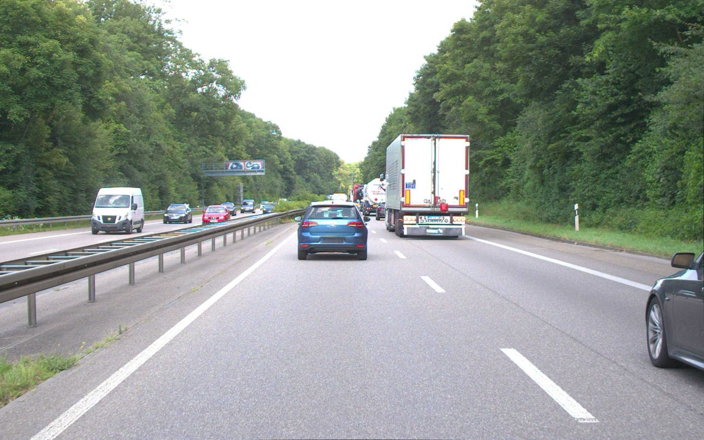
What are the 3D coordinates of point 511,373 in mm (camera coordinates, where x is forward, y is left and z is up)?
(10945, -1409, -1362)

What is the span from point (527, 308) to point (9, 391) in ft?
30.5

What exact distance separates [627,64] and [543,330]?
37896mm

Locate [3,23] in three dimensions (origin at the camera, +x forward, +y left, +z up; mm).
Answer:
(69526, 19143, 10577)

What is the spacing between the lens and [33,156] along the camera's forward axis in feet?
237

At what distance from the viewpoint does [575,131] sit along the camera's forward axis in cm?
5740

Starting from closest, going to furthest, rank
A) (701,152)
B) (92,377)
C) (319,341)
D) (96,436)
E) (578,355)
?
(96,436) → (92,377) → (578,355) → (319,341) → (701,152)

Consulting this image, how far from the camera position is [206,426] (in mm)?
8344

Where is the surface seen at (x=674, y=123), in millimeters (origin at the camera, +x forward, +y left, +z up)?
(41666, -10773, 3024)

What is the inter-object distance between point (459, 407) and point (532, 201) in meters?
67.6

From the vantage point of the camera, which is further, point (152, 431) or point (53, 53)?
point (53, 53)

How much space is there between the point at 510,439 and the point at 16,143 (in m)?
66.2

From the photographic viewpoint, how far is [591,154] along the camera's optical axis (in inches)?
2142

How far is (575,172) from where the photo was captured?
63507mm

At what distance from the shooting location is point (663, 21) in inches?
1844

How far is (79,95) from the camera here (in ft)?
232

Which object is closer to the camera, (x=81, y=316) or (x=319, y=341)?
(x=319, y=341)

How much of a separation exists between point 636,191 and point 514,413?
42.8 meters

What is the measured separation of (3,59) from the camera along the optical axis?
68.1 metres

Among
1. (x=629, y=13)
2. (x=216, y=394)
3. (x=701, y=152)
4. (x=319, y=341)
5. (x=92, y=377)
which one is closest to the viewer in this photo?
(x=216, y=394)

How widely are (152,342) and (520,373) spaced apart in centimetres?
412

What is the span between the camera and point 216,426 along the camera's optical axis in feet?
27.3

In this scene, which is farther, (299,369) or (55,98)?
(55,98)
